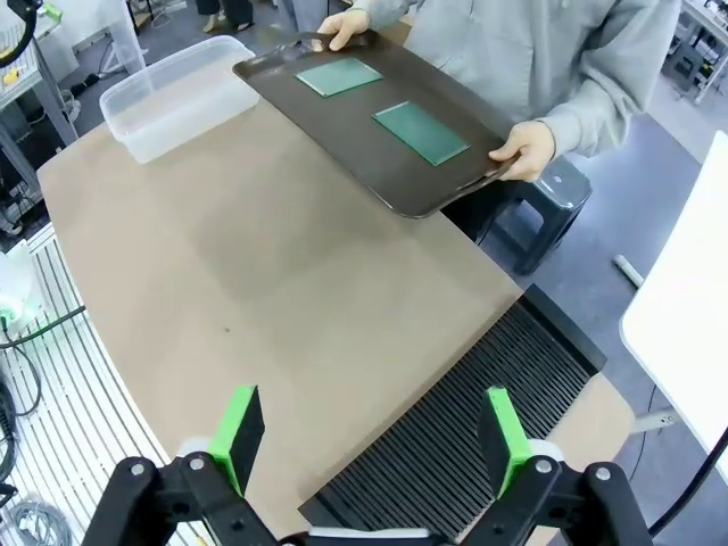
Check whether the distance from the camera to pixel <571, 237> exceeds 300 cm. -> No
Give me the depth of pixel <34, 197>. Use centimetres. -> 153.4 cm
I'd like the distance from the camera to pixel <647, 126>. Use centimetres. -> 231.5 cm
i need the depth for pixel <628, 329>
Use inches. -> 25.1 in
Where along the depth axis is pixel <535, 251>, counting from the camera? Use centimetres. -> 156.3 cm
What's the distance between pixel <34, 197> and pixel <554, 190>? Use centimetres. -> 236.8 cm
